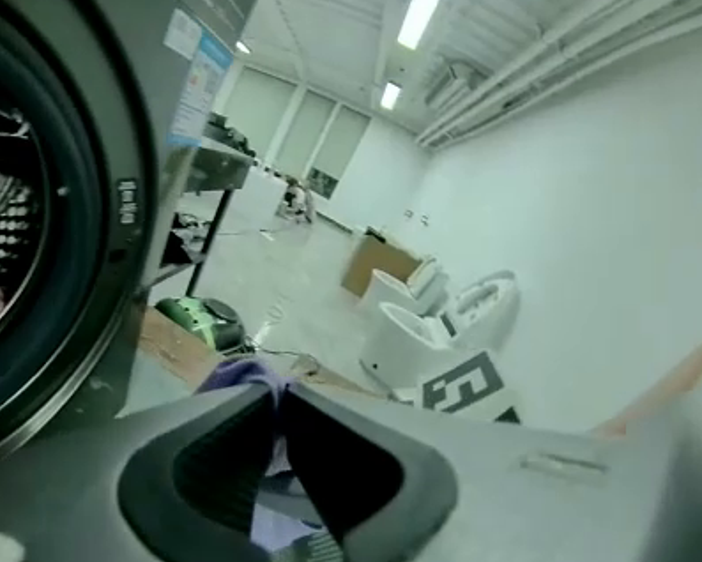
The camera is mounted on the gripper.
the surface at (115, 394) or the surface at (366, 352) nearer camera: The surface at (115, 394).
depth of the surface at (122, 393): 0.37 m.
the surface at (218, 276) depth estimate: 1.61 m.
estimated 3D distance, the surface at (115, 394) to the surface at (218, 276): 1.37 m.
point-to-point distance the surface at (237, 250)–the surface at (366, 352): 1.32 m.
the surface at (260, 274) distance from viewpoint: 1.97 m.
